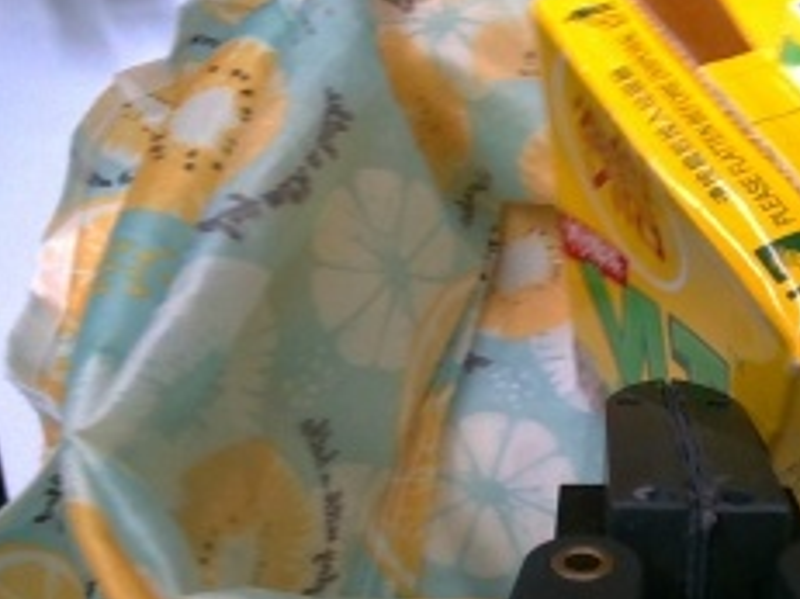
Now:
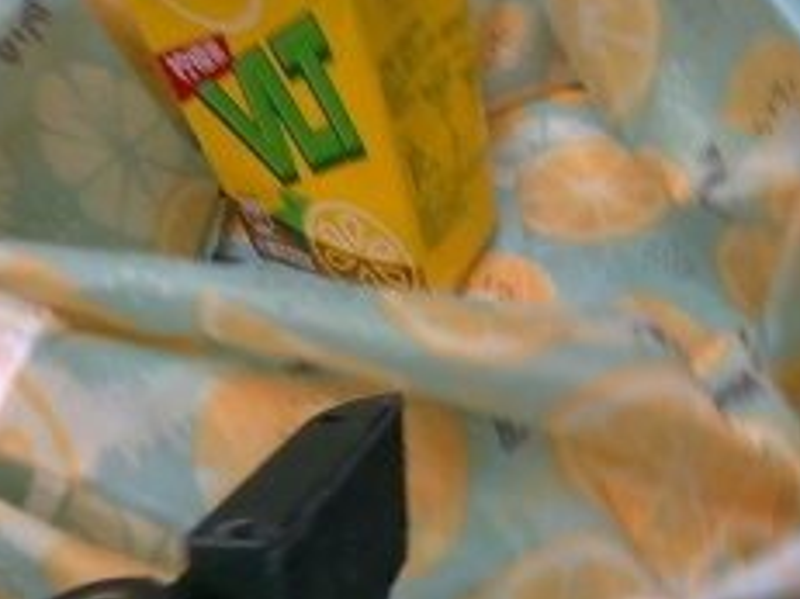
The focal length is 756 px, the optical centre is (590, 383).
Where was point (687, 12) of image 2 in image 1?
out of view
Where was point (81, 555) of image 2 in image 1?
out of view
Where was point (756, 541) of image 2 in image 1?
out of view
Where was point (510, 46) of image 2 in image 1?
out of view
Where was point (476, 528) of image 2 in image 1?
out of view
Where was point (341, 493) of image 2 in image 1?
on the gripper
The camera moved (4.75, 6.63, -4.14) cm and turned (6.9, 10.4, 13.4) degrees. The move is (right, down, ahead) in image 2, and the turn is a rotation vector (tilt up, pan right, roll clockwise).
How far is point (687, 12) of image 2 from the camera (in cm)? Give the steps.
Same point in image 1: out of view, so can't triangulate
Depth by eye: about 16.3 cm
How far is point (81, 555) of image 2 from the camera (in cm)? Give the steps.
Same point in image 1: out of view, so can't triangulate
Depth by eye: about 11.7 cm
